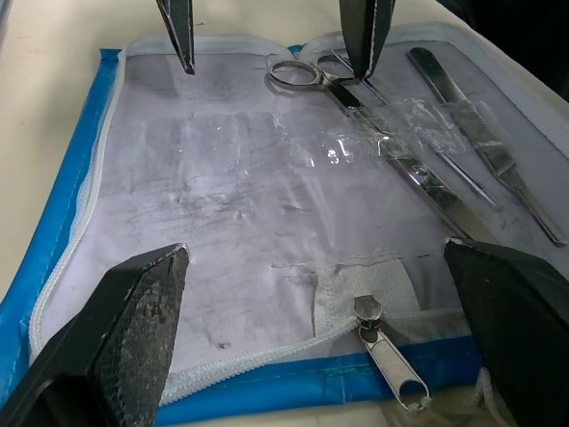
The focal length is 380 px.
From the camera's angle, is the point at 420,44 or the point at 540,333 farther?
the point at 420,44

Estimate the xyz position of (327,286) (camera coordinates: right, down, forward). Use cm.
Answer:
(1.2, 2.0, 10.2)

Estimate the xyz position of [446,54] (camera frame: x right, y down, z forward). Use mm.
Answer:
(81, -80, 190)

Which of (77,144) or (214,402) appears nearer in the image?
(214,402)

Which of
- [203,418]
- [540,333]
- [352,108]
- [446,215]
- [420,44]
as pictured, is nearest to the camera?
[540,333]

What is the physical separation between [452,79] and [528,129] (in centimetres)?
4.4

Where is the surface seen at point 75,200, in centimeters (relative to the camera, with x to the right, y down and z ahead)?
(-6.9, -0.4, 12.3)

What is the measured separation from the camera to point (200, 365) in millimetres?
91

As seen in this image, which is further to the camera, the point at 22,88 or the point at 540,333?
the point at 22,88

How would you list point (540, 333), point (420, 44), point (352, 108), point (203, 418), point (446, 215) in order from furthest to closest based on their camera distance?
point (420, 44), point (352, 108), point (446, 215), point (203, 418), point (540, 333)

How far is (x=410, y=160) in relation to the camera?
135 mm

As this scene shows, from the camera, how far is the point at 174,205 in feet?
0.40

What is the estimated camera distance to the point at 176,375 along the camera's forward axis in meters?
0.09

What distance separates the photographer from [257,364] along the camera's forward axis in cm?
9.1

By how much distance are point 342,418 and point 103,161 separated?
11.5 centimetres

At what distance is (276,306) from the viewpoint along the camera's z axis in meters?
0.10

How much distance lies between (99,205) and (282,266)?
6.4 cm

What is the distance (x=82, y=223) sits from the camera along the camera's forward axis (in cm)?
11.7

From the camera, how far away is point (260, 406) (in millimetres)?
86

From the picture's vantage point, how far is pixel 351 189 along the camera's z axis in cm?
12.6

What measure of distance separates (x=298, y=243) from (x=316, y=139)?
0.164ft

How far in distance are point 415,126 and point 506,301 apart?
0.09 metres

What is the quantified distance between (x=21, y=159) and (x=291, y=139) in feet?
0.36
